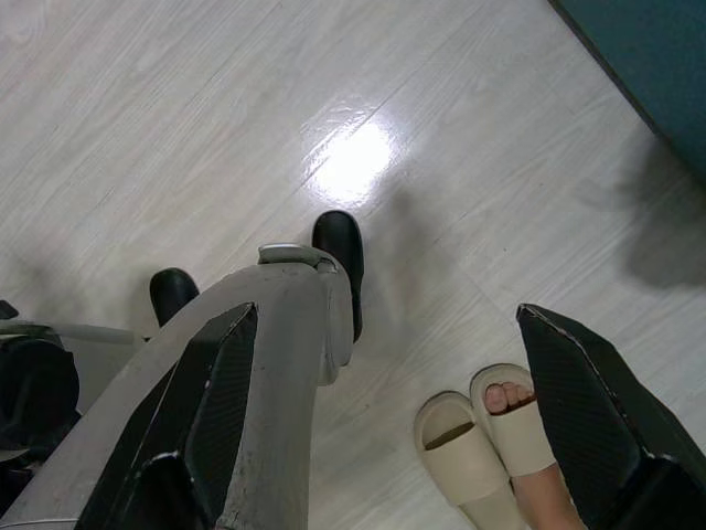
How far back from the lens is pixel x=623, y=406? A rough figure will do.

7 cm

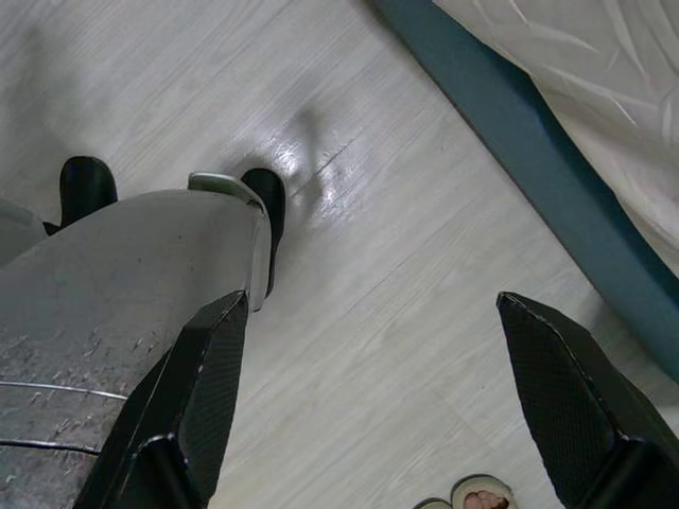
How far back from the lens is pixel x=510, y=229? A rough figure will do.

65 cm

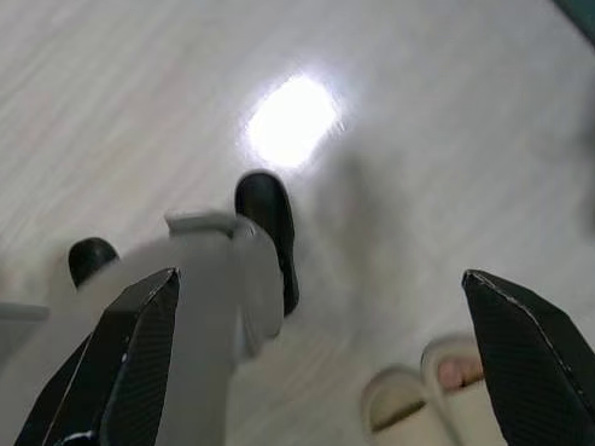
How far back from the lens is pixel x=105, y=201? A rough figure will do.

65 cm

